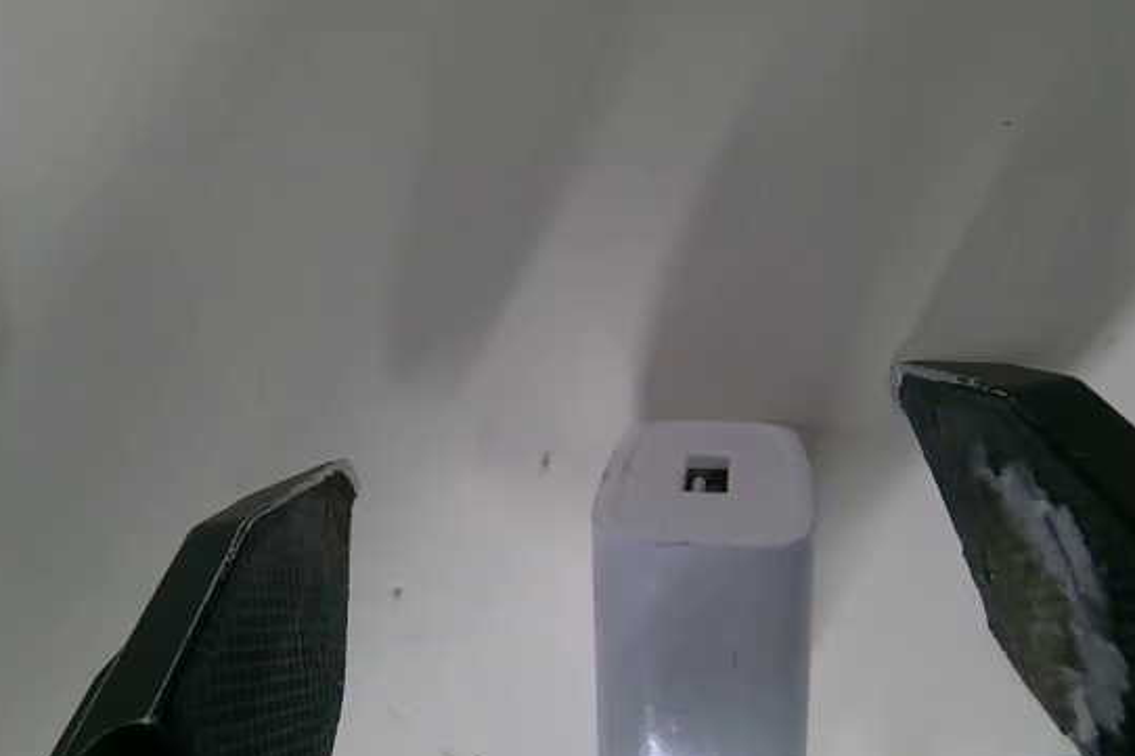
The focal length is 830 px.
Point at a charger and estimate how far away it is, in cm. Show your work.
Location: (706, 631)
Endpoints: (595, 626), (809, 626)
Size in the image = 809 − 595 = 214 px
Real size ≈ 2.2 cm
Distance = focal length × real size / size in the image = 830 × 2.2 / 214 = 8.5 cm
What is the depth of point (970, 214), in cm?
9.8
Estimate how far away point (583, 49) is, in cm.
10.2
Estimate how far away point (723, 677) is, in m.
0.083
